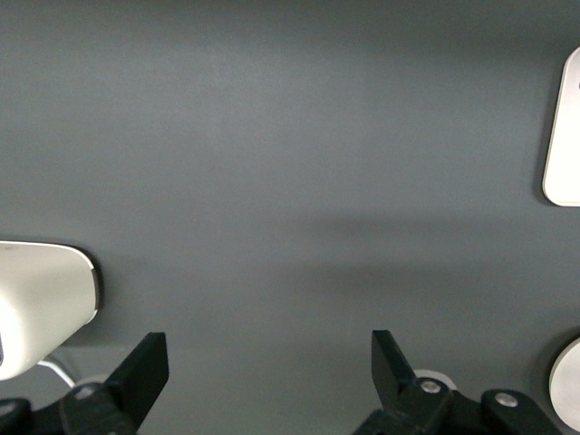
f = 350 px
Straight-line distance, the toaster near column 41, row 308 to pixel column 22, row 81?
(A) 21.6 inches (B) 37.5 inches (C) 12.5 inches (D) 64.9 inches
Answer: C
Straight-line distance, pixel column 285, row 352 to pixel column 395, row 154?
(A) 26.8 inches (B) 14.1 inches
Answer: B
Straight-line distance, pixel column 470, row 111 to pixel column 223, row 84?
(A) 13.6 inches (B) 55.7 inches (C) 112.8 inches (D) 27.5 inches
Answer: A
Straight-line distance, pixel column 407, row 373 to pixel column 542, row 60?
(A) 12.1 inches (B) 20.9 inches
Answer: B
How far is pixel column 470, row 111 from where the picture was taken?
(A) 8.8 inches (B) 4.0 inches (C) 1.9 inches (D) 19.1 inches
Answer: D
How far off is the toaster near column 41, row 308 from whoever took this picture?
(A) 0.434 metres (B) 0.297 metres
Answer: A
